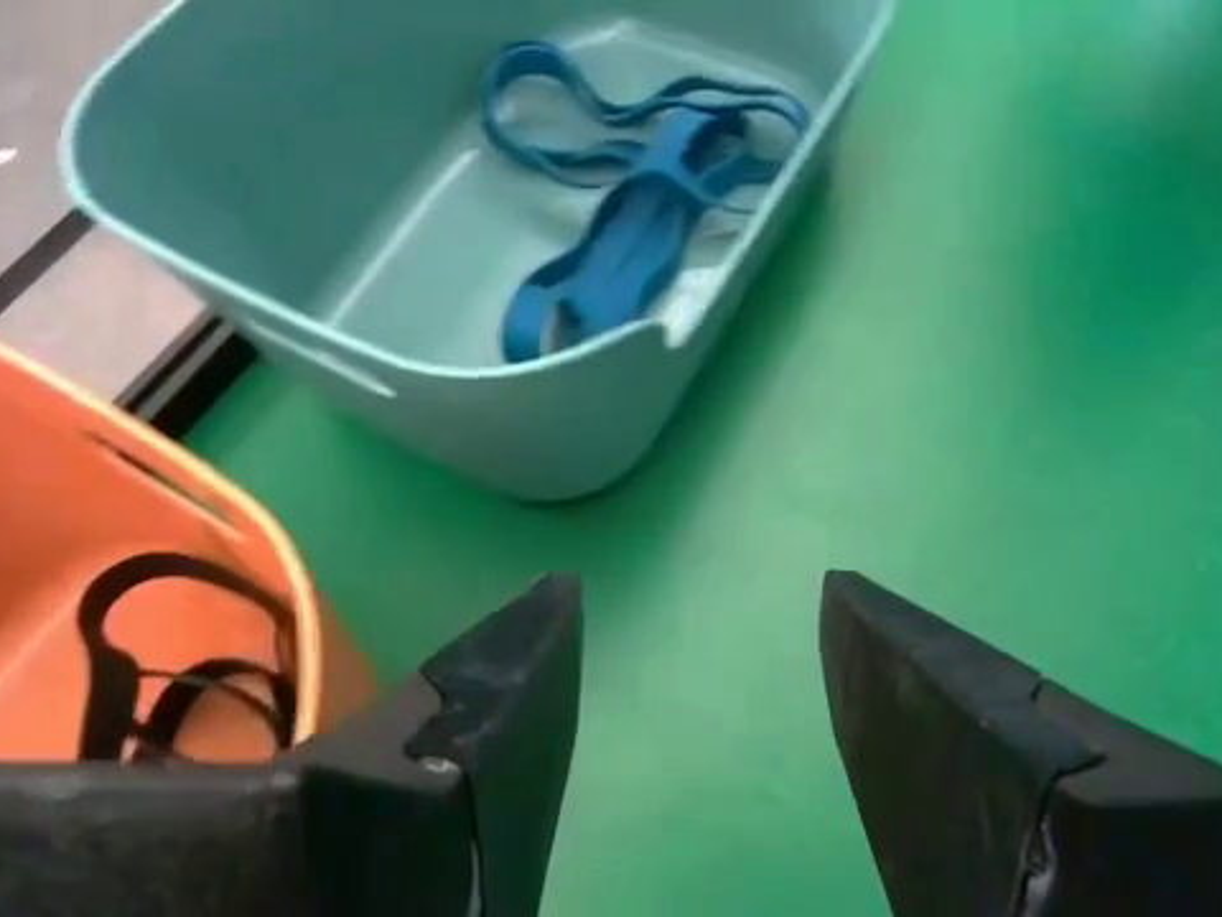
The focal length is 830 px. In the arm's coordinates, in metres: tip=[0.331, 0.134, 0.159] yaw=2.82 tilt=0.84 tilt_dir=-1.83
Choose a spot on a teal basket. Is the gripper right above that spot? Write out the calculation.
Teal basket: pixel (278, 154)
Spot straight below the gripper: (702, 776)
Offset right in the image ≈ -0.143 m
Offset up in the image ≈ 0.203 m
Image right, in the arm's axes = (cos(yaw), sin(yaw)) = (cos(2.82), sin(2.82)) = (-0.949, 0.316)
Image up, in the arm's axes = (-sin(yaw), cos(yaw)) = (-0.316, -0.949)
Move = offset right × image right + offset up × image up = -0.143 × (-0.949, 0.316) + 0.203 × (-0.316, -0.949) = (0.072, -0.238) m
Target = tip + move = (0.331, 0.134) + (0.072, -0.238) = (0.403, -0.104) m
Distance to move = √(0.072² + (-0.238)²) = 0.249 m
Lined up (within 0.02 m)? 0.249 ≥ 0.02, so no
